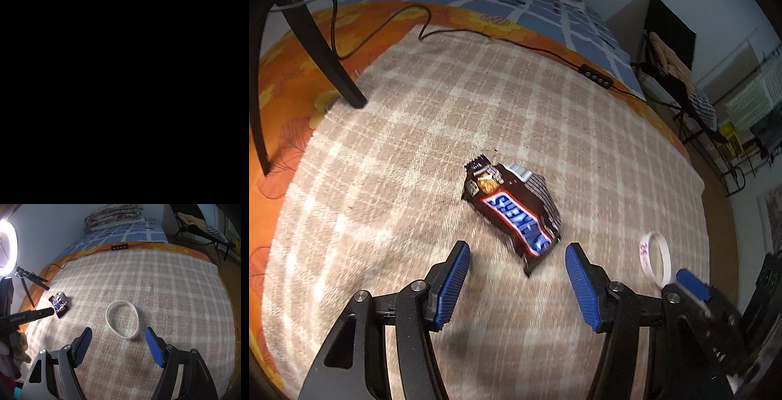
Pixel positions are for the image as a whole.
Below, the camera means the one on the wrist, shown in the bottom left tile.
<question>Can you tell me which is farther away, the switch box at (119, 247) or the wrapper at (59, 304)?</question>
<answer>It would be the switch box.</answer>
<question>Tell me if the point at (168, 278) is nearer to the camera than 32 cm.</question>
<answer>Yep</answer>
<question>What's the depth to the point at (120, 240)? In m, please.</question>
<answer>Close to 0.44 m.</answer>
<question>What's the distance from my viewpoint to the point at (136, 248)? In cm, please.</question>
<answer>Approximately 30 cm.</answer>
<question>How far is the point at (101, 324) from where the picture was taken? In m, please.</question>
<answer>It's about 0.17 m away.</answer>
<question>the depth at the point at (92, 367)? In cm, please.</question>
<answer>The depth is 13 cm.</answer>
